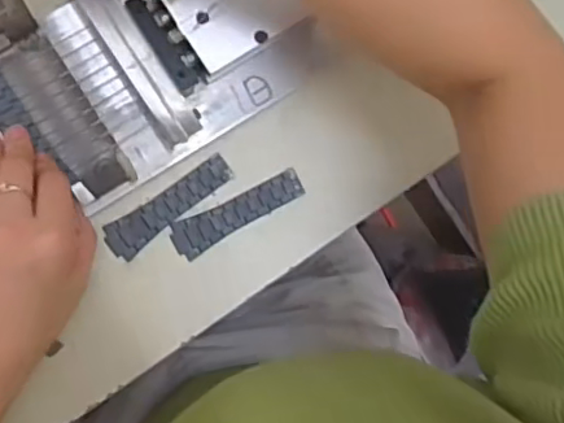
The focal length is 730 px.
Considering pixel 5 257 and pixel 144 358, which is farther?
pixel 144 358

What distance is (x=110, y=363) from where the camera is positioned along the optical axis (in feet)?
1.38

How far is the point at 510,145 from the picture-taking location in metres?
0.35

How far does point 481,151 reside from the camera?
36.4 cm

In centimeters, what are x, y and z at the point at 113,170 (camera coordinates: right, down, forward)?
(-9.7, -2.3, 41.2)

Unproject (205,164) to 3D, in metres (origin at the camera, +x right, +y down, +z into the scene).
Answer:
(-0.047, -0.029, 0.440)

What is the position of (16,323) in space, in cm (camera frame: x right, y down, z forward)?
(-13.3, 5.6, 35.5)

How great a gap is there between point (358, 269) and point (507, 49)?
33.0cm

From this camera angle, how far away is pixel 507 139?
0.35m

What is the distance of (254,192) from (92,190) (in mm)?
98

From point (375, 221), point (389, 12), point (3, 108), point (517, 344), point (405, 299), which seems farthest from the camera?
point (375, 221)

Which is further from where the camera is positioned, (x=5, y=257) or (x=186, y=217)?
(x=186, y=217)

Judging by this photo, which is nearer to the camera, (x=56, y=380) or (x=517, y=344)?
(x=517, y=344)

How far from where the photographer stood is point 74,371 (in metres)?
0.42

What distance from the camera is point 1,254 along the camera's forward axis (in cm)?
33.4

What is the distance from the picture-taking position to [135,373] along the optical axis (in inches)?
16.71

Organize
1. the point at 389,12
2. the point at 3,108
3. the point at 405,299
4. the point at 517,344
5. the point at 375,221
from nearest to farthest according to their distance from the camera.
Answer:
the point at 517,344 < the point at 389,12 < the point at 3,108 < the point at 405,299 < the point at 375,221

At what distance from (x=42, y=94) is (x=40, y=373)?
6.33 inches

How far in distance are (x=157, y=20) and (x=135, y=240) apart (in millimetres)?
129

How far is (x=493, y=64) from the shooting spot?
1.107 feet

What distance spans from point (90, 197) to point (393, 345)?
29.5 centimetres

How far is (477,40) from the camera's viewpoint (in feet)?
1.10

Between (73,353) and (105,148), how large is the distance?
12.1 cm
